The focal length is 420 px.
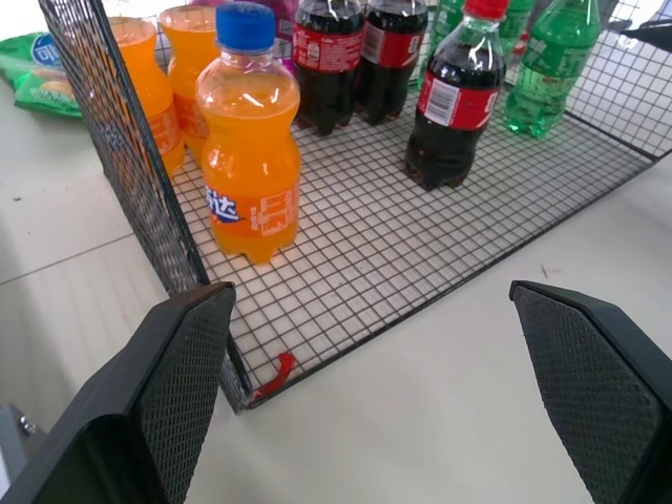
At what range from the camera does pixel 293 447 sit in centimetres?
20.7

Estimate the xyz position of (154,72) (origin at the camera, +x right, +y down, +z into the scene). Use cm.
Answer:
(-12.7, -12.9, 28.6)

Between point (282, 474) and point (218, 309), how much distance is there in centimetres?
13.8

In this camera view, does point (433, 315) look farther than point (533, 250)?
No

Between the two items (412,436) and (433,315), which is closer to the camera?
(412,436)

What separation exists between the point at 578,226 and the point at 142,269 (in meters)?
0.35

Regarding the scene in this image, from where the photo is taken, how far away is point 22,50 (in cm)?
45.4

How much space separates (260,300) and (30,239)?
0.570 ft

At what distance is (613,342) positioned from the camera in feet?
0.23

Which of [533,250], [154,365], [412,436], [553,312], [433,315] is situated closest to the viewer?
[154,365]

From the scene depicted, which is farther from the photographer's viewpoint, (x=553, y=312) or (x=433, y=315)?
(x=433, y=315)

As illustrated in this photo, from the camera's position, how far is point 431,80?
1.017 ft

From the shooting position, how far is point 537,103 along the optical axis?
0.42m

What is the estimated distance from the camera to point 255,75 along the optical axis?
212mm

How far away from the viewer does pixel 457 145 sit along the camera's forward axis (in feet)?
1.09

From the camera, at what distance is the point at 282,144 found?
24.0 cm

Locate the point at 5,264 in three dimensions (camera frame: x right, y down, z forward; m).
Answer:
(-0.220, 0.005, 0.270)

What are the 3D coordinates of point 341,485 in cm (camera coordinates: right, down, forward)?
(0.3, 11.0, 19.6)

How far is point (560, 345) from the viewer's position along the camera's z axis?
0.08 m

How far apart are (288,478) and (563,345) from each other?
0.16 meters

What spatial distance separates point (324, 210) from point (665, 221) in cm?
30.5

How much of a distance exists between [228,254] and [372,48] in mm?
231

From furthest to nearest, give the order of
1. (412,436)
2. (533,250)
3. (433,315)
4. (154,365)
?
(533,250) → (433,315) → (412,436) → (154,365)
